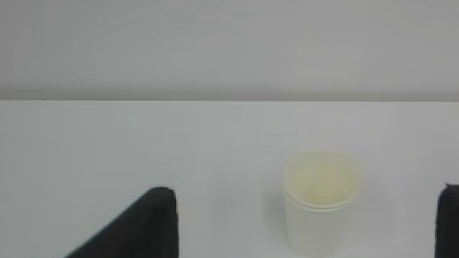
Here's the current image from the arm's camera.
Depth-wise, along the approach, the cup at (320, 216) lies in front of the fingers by 28 cm.
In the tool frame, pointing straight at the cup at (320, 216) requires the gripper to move down.
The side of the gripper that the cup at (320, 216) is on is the right.
